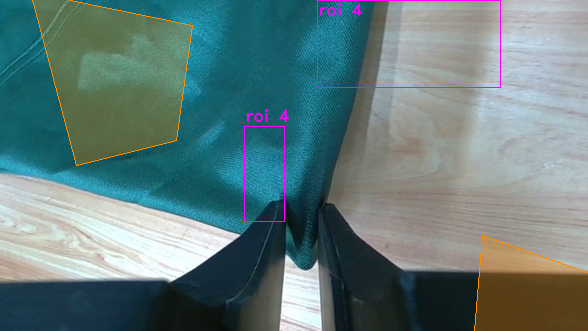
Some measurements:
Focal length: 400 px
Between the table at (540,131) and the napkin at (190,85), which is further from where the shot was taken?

napkin

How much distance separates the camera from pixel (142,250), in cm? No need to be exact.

23

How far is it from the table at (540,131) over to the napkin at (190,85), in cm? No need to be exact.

13

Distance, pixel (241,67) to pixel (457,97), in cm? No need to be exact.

8

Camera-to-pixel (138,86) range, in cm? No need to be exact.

18

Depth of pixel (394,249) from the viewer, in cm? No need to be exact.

17

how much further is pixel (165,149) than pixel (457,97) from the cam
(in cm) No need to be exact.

5

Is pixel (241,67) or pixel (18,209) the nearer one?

pixel (241,67)

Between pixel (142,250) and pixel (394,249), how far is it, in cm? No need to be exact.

14

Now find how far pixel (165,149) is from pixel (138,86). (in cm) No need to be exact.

3

